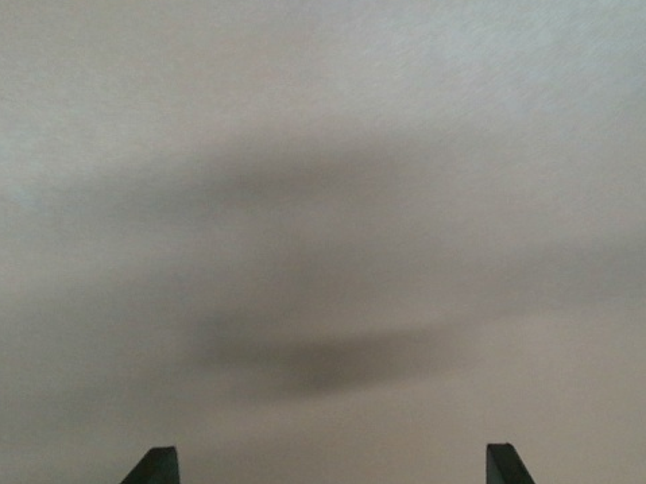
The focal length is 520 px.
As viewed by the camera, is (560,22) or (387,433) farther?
(387,433)

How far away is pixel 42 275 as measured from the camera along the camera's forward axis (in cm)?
28.7

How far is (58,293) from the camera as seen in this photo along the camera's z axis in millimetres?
288

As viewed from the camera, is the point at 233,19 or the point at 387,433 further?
the point at 387,433

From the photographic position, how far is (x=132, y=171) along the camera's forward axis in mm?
265

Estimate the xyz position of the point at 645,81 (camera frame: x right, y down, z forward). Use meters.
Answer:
(0.143, -0.072, 0.222)

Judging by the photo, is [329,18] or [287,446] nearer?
[329,18]

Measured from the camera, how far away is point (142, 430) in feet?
1.004

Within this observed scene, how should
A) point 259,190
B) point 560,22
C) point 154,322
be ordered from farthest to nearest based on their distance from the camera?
point 154,322
point 259,190
point 560,22

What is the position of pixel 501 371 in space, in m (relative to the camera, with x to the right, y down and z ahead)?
(0.094, 0.069, 0.267)

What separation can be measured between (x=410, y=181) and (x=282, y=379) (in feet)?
0.418

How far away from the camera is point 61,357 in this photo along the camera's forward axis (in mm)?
299

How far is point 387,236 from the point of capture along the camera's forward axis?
0.841ft

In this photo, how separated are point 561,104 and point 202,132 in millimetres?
167

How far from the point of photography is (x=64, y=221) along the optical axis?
27.7 cm

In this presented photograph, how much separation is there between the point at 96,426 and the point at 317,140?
21.0 centimetres

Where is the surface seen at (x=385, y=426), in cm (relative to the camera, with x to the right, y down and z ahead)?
(3.5, 10.3, 28.5)

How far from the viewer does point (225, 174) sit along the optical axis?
0.259 metres

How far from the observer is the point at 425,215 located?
9.89 inches

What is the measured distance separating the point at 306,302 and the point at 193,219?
7.1 cm

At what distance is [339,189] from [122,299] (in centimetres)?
13.1

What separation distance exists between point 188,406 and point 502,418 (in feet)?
0.575

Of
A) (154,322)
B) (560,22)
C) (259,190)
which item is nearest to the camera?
(560,22)
